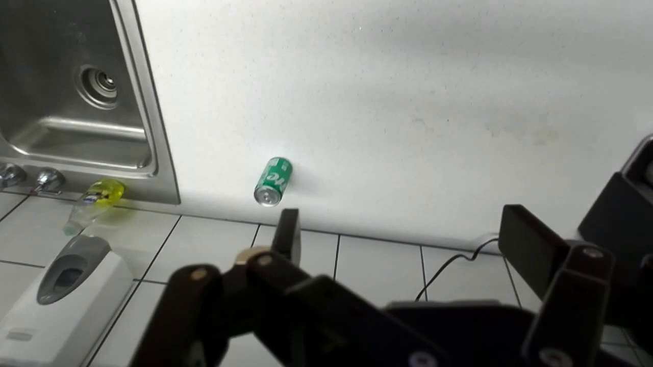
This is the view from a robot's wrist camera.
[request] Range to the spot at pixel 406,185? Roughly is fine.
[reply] 0.82 m
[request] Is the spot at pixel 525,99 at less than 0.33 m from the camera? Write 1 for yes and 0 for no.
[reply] 0
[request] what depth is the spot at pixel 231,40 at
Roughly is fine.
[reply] 0.66 m
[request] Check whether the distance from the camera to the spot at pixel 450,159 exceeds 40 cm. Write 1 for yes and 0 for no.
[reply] 1
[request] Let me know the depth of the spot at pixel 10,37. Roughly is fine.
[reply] 0.83 m
